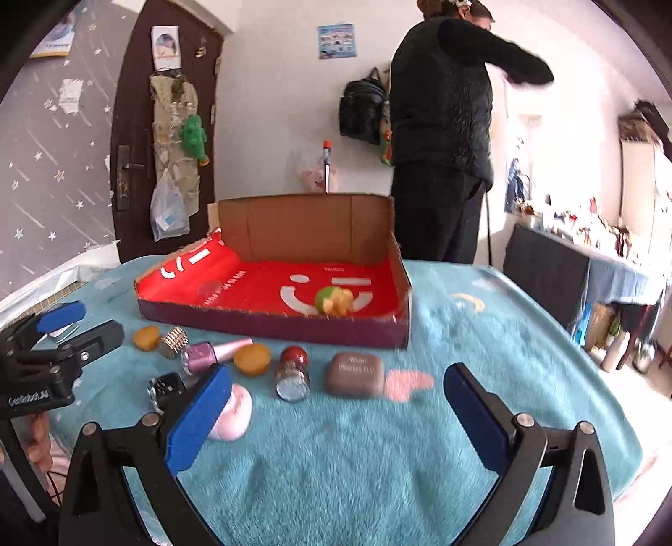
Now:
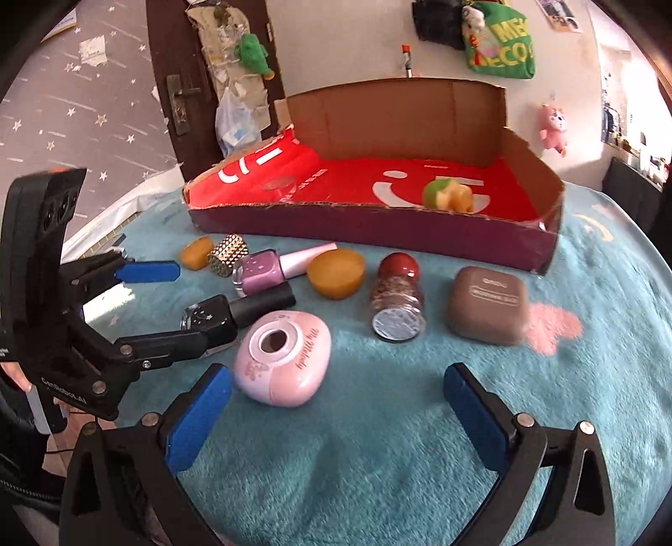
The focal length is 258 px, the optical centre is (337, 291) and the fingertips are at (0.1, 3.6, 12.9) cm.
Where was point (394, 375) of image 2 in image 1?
[292, 420]
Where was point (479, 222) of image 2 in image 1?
[348, 323]
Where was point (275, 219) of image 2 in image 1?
[208, 319]
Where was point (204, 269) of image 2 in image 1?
[153, 351]
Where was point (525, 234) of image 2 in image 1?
[383, 326]
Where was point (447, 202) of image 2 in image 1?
[331, 306]
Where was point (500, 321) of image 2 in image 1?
[360, 386]
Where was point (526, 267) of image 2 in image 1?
[390, 346]
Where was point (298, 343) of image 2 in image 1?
[232, 401]
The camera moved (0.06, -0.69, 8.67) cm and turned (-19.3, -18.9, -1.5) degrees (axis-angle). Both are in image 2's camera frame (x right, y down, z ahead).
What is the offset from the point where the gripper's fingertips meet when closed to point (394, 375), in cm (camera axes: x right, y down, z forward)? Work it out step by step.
In image 1: (292, 420)
Lens distortion: too large to triangulate
Estimated depth ≈ 12.0 cm
Right of the camera ≈ 2.8 cm
Down from the camera ≈ 4.1 cm
Offset = (right, down, depth) - fingertips = (2.8, 4.1, 12.0) - (0.1, 3.6, 12.9) = (2.7, 0.5, -0.9) cm
Is that point where the fingertips would close? maybe
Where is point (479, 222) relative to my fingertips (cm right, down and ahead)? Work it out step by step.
In image 1: (348, 323)
Lens distortion: too large to triangulate
Estimated depth ≈ 14.0 cm
Right of the camera ≈ 8.9 cm
Down from the camera ≈ -4.3 cm
Offset = (right, down, depth) - fingertips = (8.9, -4.3, 14.0) - (0.1, 3.6, 12.9) = (8.8, -7.9, 1.1) cm
Is that point where the fingertips would close? no
